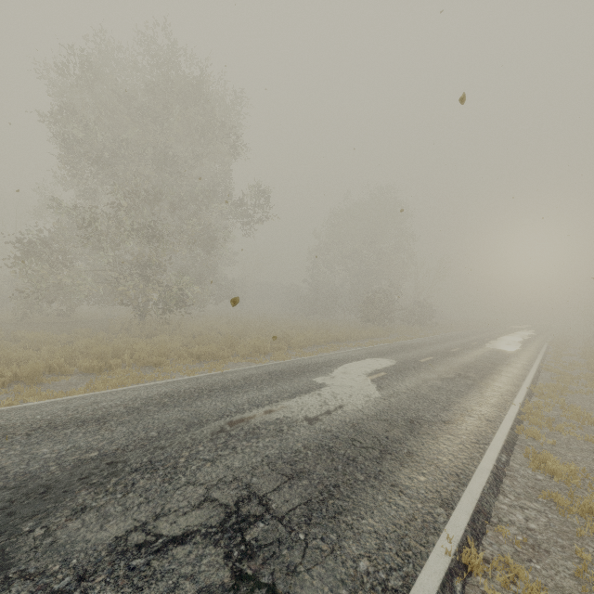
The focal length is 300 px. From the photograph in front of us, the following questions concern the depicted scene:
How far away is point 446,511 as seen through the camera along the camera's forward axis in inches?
145

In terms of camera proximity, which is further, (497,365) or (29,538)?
(497,365)

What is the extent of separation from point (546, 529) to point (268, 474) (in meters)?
3.57

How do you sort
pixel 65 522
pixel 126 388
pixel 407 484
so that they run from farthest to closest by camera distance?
1. pixel 126 388
2. pixel 407 484
3. pixel 65 522

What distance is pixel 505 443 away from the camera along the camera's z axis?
5785 mm

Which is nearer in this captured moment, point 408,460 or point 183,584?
point 183,584

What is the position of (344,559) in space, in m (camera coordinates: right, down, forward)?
(0.46, 2.54, 2.88)

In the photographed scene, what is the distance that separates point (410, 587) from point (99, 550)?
2846 millimetres

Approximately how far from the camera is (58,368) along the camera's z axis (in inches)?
338

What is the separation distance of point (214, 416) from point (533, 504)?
17.1 ft

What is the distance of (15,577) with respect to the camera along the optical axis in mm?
2420

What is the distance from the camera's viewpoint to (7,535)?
281cm

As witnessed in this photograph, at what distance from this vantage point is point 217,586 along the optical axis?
251cm

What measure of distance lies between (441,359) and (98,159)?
19044 mm

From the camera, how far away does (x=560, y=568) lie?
125 inches

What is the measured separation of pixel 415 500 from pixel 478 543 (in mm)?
723

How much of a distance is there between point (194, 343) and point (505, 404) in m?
12.0

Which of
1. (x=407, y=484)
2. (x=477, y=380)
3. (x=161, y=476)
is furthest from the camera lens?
(x=477, y=380)

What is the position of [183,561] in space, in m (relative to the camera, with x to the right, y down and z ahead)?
(-1.03, 2.40, 2.69)

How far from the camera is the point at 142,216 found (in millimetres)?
16609

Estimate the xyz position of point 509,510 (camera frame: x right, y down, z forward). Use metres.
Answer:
(2.84, 2.86, 3.97)

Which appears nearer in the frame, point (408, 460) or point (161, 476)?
point (161, 476)
